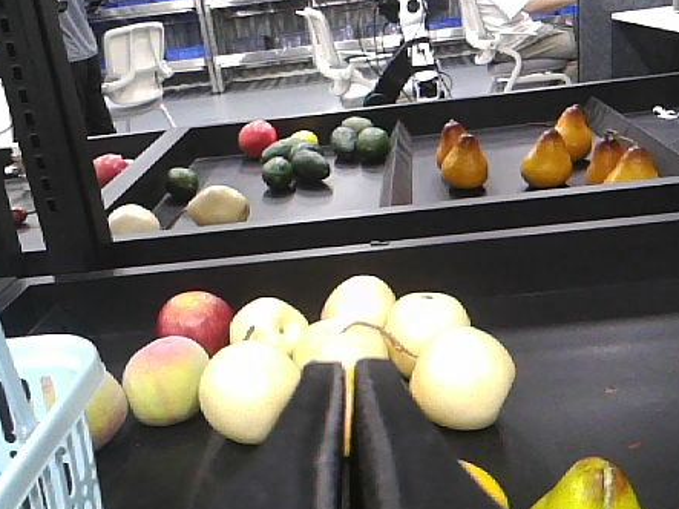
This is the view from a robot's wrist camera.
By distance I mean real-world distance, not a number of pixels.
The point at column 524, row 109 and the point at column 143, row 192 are 80.1 cm apart.
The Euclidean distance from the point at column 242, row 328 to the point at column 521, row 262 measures 32.0 cm.
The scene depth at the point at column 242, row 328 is 70.2 cm.
